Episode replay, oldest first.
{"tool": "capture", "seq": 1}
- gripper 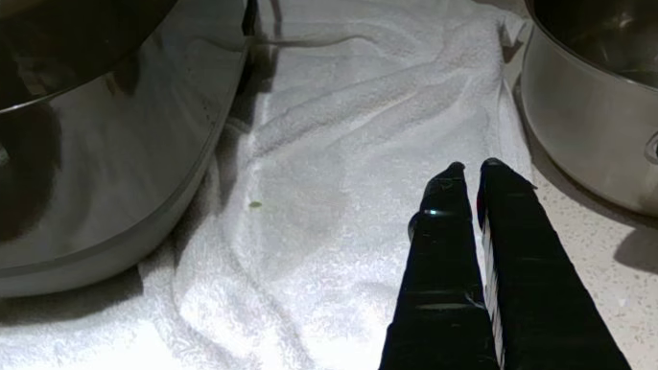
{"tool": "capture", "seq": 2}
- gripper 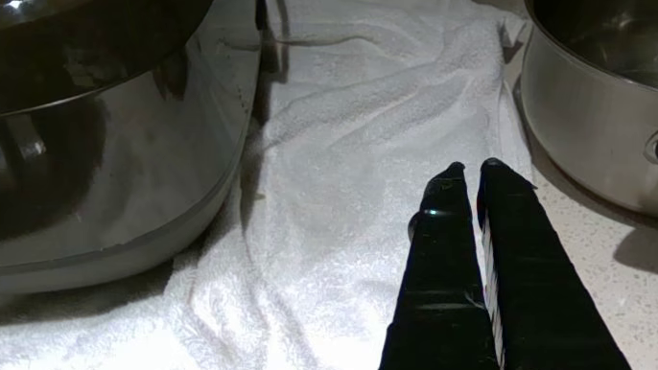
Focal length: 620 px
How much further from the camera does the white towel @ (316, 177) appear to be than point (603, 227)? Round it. approximately 6 cm
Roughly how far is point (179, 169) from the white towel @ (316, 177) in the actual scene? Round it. approximately 11 cm
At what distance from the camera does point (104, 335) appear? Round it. approximately 34 cm
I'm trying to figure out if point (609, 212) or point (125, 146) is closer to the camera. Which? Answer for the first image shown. point (125, 146)
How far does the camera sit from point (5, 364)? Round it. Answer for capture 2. approximately 33 cm
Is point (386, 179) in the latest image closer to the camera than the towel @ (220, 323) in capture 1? no
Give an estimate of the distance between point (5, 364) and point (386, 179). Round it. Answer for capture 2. approximately 23 cm
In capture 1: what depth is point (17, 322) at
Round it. approximately 35 cm
